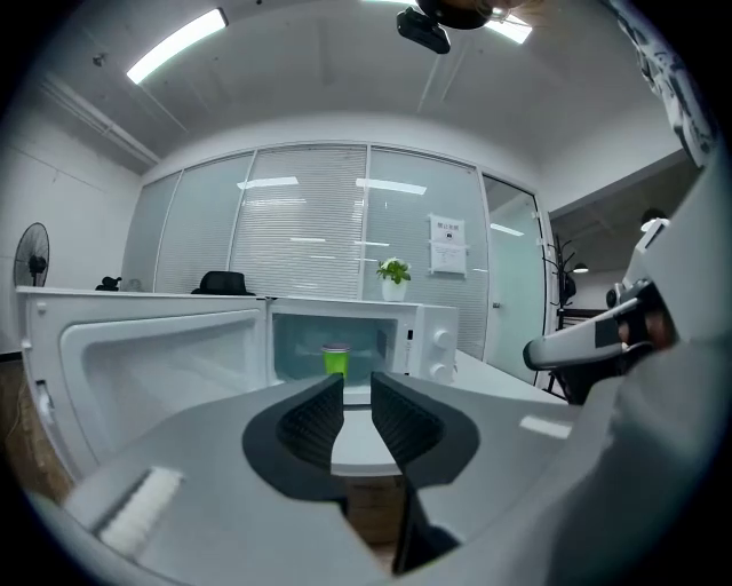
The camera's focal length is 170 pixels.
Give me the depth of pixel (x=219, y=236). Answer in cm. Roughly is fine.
Approx. 116 centimetres.
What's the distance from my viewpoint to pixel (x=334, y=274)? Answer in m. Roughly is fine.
Approx. 1.22 metres.
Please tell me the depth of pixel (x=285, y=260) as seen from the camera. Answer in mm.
Approx. 1200 millimetres.
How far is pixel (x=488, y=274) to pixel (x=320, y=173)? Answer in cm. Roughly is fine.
Approx. 166 centimetres.
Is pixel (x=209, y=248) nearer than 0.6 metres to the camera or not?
No.
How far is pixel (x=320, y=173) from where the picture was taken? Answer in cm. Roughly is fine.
Approx. 125 centimetres.
